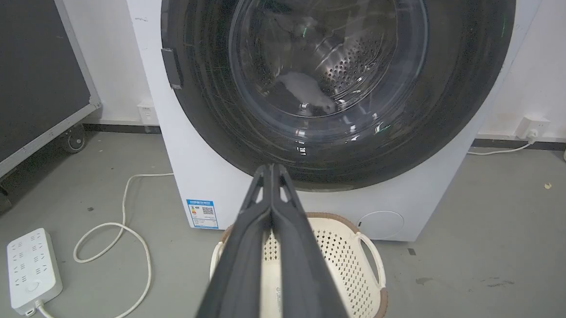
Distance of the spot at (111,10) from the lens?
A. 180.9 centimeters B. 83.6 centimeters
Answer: B
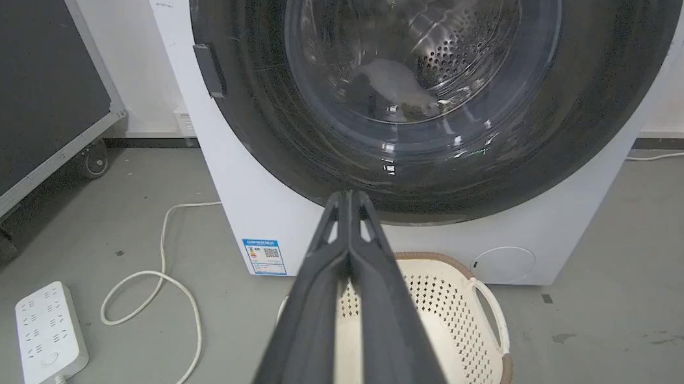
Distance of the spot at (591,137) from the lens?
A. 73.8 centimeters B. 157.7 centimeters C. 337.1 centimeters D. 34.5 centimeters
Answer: D
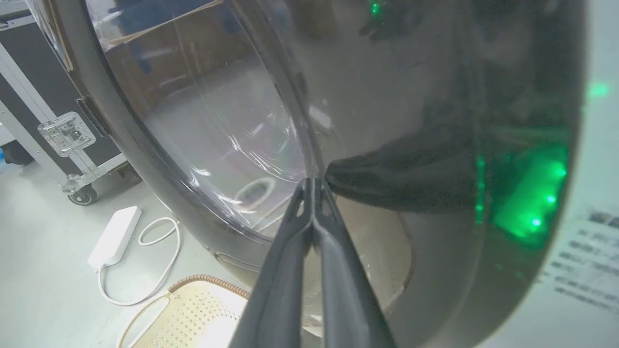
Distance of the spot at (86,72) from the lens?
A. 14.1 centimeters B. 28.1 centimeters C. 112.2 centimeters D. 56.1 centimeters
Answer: B
